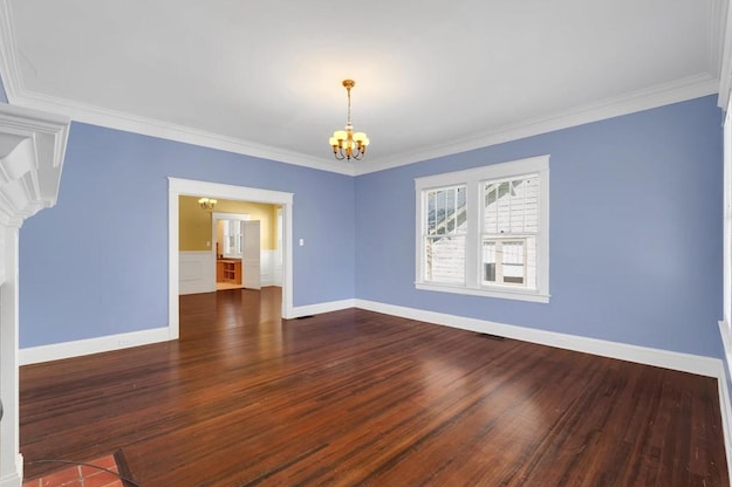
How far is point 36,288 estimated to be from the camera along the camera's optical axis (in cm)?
362

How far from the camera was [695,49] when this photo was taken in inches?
111

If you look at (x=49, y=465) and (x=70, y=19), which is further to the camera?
(x=70, y=19)

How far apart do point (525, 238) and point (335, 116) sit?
2959 mm

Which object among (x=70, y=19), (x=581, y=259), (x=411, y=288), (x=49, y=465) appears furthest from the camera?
(x=411, y=288)

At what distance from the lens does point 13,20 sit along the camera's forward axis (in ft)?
7.76

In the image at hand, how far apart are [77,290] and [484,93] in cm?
500

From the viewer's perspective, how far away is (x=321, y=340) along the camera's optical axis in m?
4.54

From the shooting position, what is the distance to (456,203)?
17.7 ft

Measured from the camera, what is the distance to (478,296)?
499 centimetres

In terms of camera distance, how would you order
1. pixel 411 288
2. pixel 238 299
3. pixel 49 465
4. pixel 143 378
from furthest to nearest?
pixel 238 299 → pixel 411 288 → pixel 143 378 → pixel 49 465

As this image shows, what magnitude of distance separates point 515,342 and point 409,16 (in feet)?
12.7

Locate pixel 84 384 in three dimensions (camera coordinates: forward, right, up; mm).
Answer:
(3088, -2571, -1290)

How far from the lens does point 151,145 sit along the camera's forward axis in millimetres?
4374

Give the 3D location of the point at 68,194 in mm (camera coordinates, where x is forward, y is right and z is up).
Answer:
(3791, -3341, 546)

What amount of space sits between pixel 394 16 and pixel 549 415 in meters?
3.12

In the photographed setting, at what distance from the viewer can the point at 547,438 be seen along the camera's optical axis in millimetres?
2267

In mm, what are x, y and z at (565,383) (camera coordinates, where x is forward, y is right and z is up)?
(3143, 1829, -1286)

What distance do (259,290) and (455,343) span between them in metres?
6.28

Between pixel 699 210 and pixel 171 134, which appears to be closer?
pixel 699 210

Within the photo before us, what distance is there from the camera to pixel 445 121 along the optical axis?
4373 millimetres

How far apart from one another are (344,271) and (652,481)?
522 centimetres

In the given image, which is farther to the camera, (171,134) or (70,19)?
(171,134)
